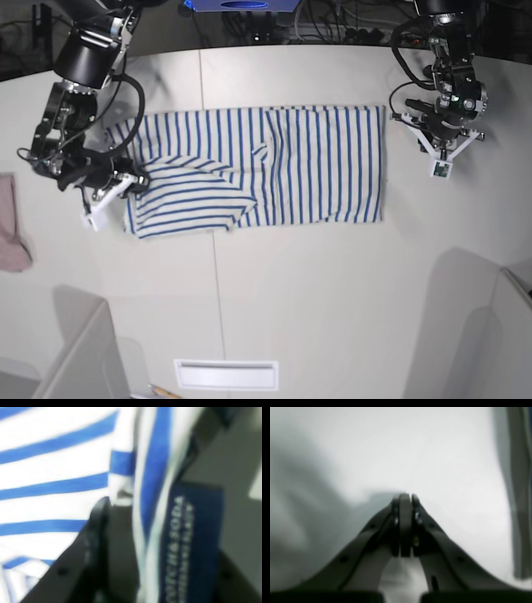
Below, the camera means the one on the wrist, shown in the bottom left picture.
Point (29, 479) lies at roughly 17.5 centimetres from the camera.
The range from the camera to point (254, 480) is 12.8 centimetres.
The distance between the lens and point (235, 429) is 12.8 centimetres.
